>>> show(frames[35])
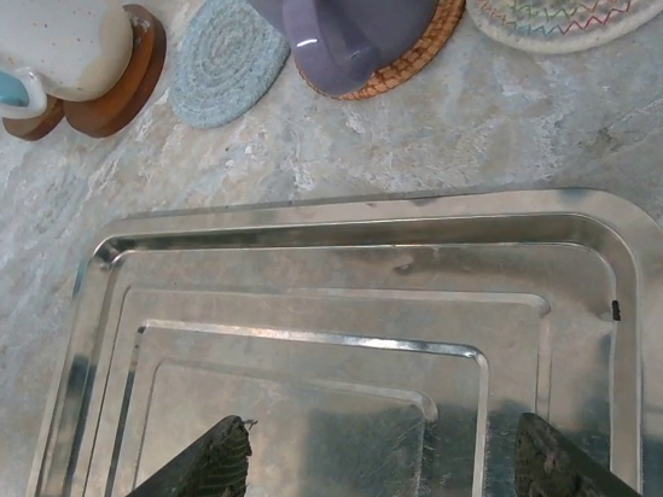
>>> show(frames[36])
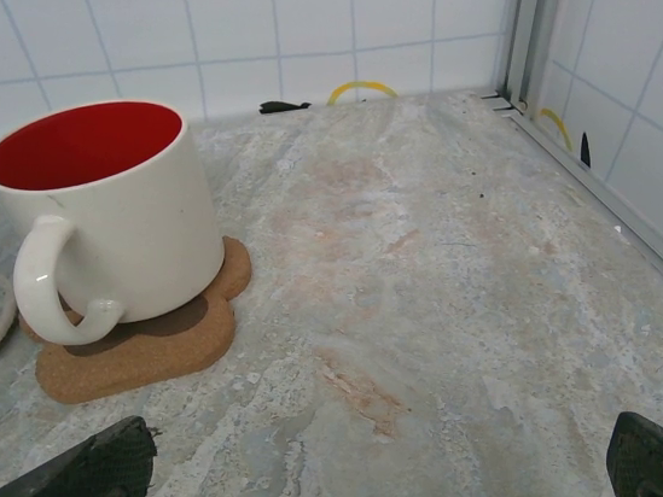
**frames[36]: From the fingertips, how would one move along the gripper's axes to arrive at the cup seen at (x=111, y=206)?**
Left by 4.1 inches, up by 0.6 inches and forward by 4.1 inches.

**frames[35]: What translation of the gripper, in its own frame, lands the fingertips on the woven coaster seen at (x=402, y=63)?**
Right by 0.5 inches, up by 2.4 inches and forward by 7.5 inches.

